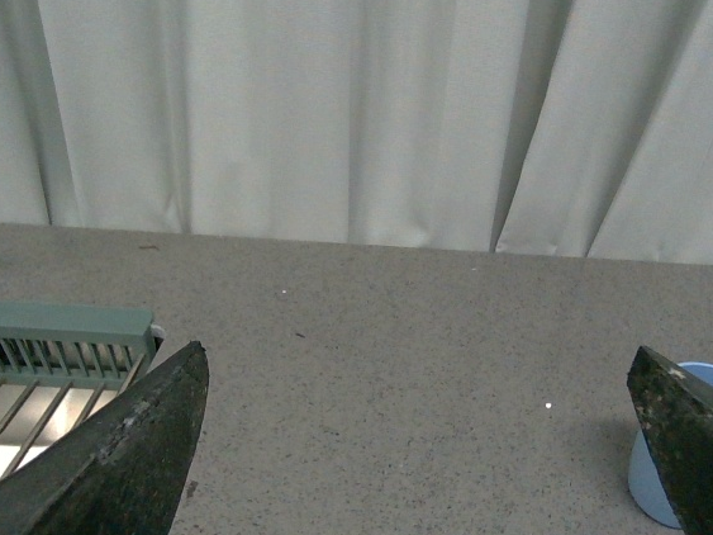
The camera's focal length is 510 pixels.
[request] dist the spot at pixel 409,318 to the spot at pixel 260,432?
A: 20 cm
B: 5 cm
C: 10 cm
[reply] A
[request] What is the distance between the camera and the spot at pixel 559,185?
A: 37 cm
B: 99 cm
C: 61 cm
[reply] C
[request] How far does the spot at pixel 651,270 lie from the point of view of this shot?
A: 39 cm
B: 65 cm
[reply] B
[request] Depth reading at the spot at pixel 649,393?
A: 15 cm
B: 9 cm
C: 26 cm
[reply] B
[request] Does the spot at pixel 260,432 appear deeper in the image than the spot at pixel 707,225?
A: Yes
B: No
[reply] B
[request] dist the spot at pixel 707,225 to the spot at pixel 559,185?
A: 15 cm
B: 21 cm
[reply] B
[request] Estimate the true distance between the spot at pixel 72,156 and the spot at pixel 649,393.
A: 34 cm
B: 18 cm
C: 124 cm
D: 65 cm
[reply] D
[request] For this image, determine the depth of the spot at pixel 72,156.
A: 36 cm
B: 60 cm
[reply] B
